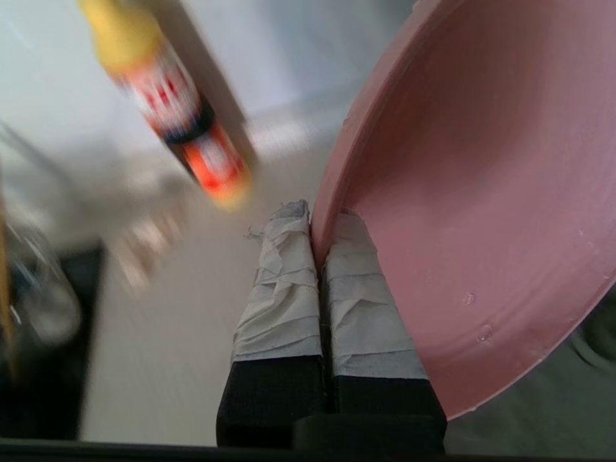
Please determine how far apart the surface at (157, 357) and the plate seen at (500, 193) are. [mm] 314mm
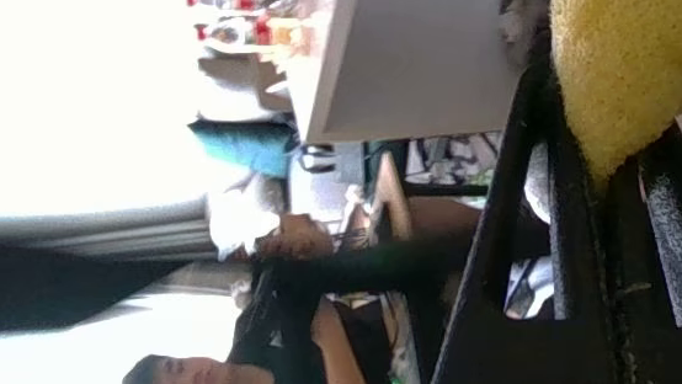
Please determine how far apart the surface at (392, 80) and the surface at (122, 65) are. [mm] 2154mm
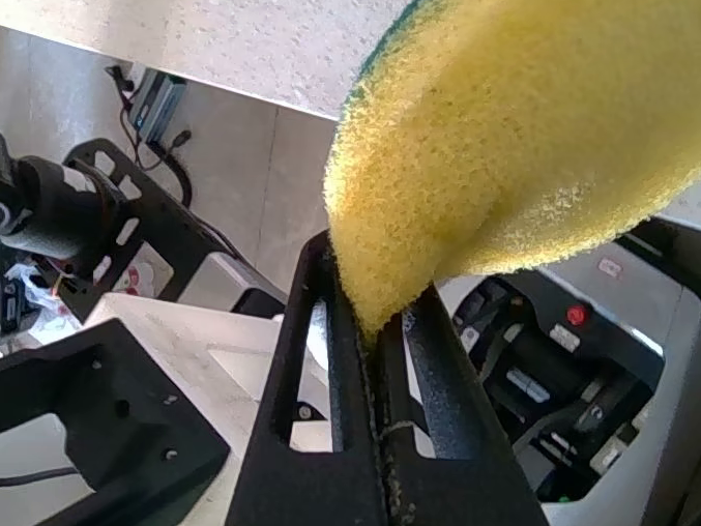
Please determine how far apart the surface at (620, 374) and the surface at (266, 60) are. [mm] 803mm
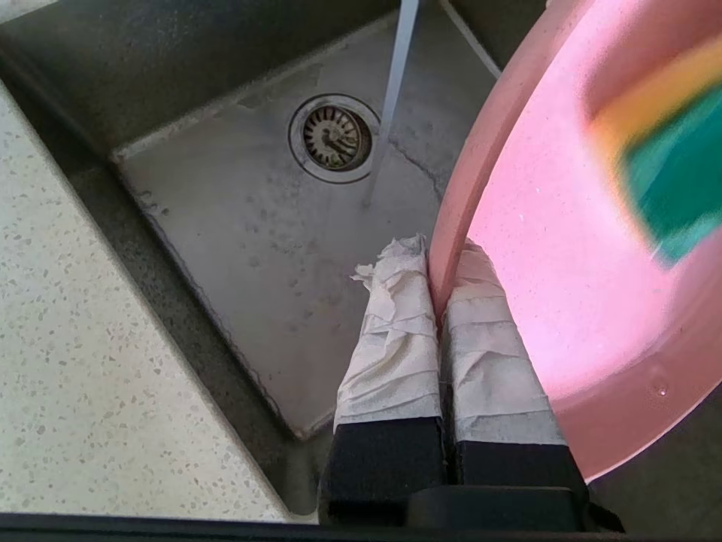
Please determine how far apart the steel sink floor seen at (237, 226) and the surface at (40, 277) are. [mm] 245mm
